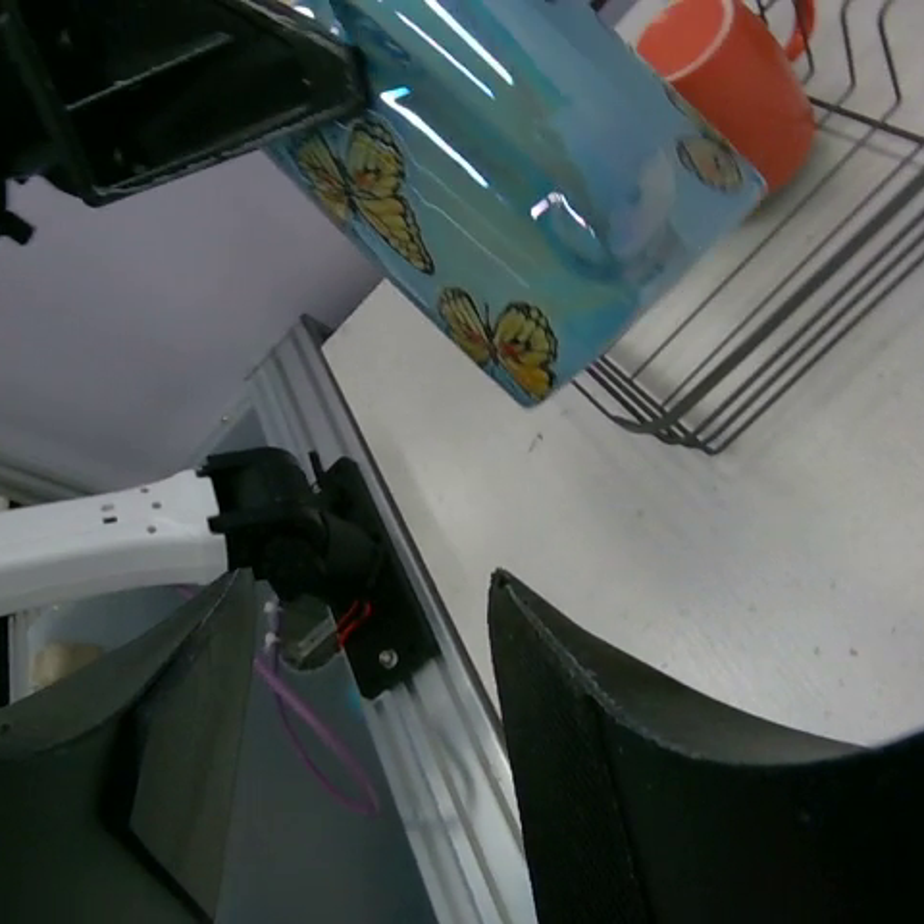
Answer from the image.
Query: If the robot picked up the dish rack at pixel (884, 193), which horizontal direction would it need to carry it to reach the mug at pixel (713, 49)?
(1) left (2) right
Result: (1) left
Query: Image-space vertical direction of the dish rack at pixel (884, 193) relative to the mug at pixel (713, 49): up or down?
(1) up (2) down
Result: (2) down
